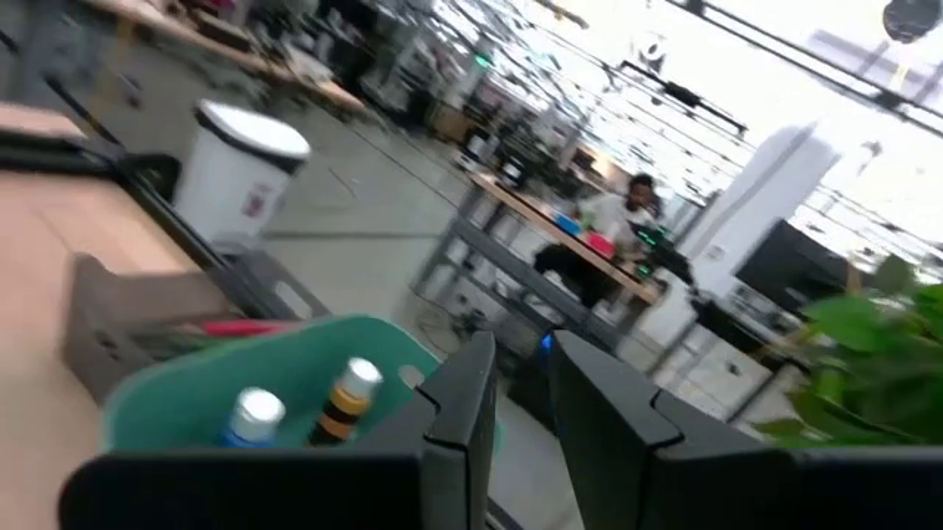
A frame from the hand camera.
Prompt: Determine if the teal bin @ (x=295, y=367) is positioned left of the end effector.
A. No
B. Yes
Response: B

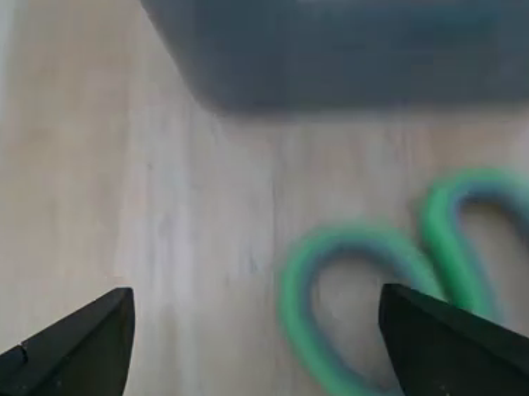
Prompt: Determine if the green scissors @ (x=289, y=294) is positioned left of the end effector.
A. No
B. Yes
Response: A

